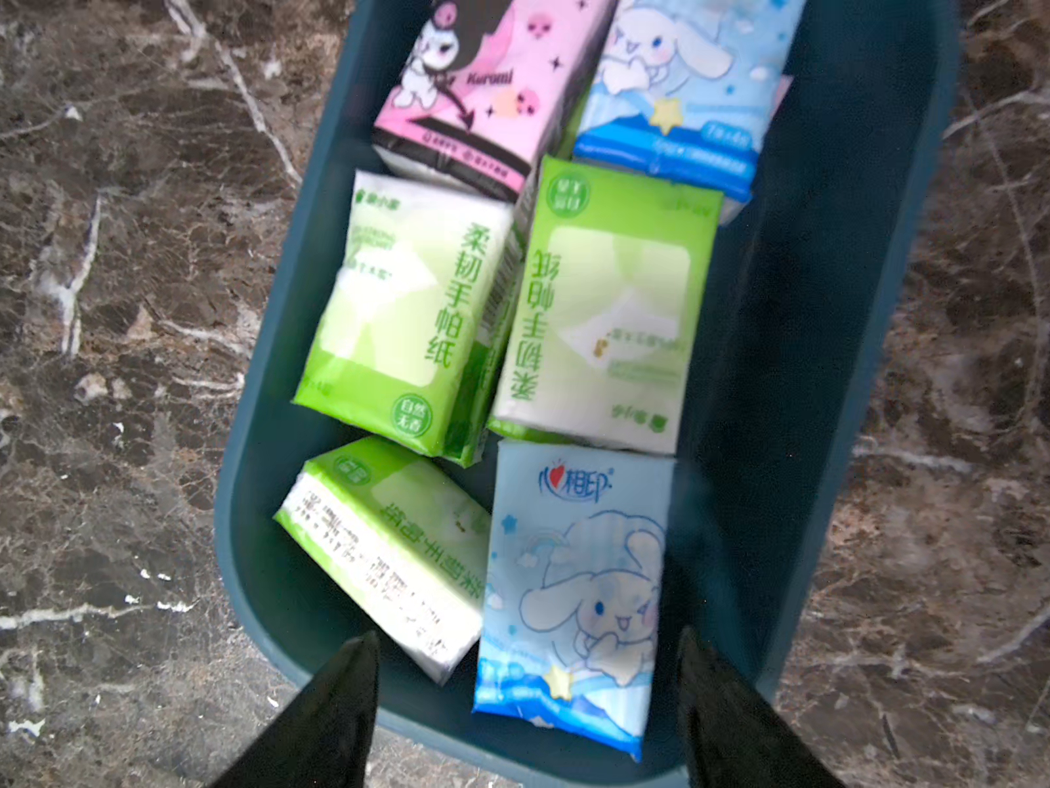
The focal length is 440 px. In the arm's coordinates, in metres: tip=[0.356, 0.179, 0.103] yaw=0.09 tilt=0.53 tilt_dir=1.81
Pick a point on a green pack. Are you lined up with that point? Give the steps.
Green pack: pixel (390, 526)
Where the gripper would land: (534, 602)
Gap right in the picture ≈ -0.046 m
Gap up in the picture ≈ 0.017 m
Picture right, in the arm's axes = (cos(yaw), sin(yaw)) = (cos(0.09), sin(0.09)) = (0.996, 0.090)
Picture up, in the arm's axes = (-sin(yaw), cos(yaw)) = (-0.090, 0.996)
Move = gap right · picture right + gap up · picture up = -0.046 · (0.996, 0.090) + 0.017 · (-0.090, 0.996) = (-0.047, 0.013) m
Target = tip + move = (0.356, 0.179) + (-0.047, 0.013) = (0.309, 0.192) m
Length of the move = √((-0.047)² + 0.013²) = 0.049 m
Lined up (within 0.02 m)? 0.049 ≥ 0.02, so no
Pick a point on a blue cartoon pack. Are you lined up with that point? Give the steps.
Blue cartoon pack: pixel (578, 502)
Where the gripper would land: (534, 602)
Gap right in the picture ≈ 0.012 m
Gap up in the picture ≈ 0.026 m
Picture right, in the arm's axes = (cos(yaw), sin(yaw)) = (cos(0.09), sin(0.09)) = (0.996, 0.090)
Picture up, in the arm's axes = (-sin(yaw), cos(yaw)) = (-0.090, 0.996)
Move = gap right · picture right + gap up · picture up = 0.012 · (0.996, 0.090) + 0.026 · (-0.090, 0.996) = (0.010, 0.027) m
Target = tip + move = (0.356, 0.179) + (0.010, 0.027) = (0.366, 0.206) m
Length of the move = √(0.010² + 0.027²) = 0.029 m
Lined up (within 0.02 m)? 0.029 ≥ 0.02, so no
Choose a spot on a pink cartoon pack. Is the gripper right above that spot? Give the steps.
Pink cartoon pack: pixel (499, 64)
Where the gripper would land: (534, 602)
Gap right in the picture ≈ -0.011 m
Gap up in the picture ≈ 0.147 m
Picture right, in the arm's axes = (cos(yaw), sin(yaw)) = (cos(0.09), sin(0.09)) = (0.996, 0.090)
Picture up, in the arm's axes = (-sin(yaw), cos(yaw)) = (-0.090, 0.996)
Move = gap right · picture right + gap up · picture up = -0.011 · (0.996, 0.090) + 0.147 · (-0.090, 0.996) = (-0.024, 0.145) m
Target = tip + move = (0.356, 0.179) + (-0.024, 0.145) = (0.332, 0.324) m
Length of the move = √((-0.024)² + 0.145²) = 0.147 m
Lined up (within 0.02 m)? 0.147 ≥ 0.02, so no
